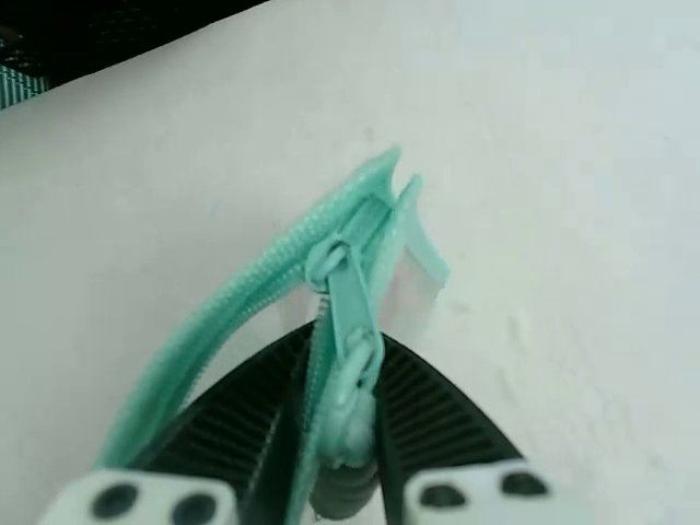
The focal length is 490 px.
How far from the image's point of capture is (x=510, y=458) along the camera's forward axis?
8.6 cm

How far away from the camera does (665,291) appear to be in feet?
0.921

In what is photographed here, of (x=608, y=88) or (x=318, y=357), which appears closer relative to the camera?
(x=318, y=357)

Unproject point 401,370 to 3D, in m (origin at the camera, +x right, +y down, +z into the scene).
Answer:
(0.009, 0.025, 0.117)

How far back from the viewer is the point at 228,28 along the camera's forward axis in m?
0.370

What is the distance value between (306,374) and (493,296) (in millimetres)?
202

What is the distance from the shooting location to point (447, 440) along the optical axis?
0.091 metres

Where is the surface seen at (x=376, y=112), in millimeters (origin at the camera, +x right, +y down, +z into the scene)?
(10, -102, 335)

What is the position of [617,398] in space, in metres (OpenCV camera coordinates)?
(0.141, 0.075, 0.275)

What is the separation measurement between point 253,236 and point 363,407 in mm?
241

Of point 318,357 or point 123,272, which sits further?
point 123,272

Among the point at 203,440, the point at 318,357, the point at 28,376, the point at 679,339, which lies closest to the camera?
the point at 203,440

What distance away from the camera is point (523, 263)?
0.979ft

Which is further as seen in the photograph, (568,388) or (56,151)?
(56,151)

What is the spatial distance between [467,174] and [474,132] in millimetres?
28

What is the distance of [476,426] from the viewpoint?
95 mm

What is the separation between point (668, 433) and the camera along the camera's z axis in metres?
0.266

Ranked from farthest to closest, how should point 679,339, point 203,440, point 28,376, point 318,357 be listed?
point 28,376 > point 679,339 > point 318,357 > point 203,440

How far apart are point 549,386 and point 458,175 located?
0.139 m

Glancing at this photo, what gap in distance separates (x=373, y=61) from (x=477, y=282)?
0.169m

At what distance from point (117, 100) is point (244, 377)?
0.344 m

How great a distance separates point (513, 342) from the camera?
29.1cm

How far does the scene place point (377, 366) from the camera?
0.118 metres
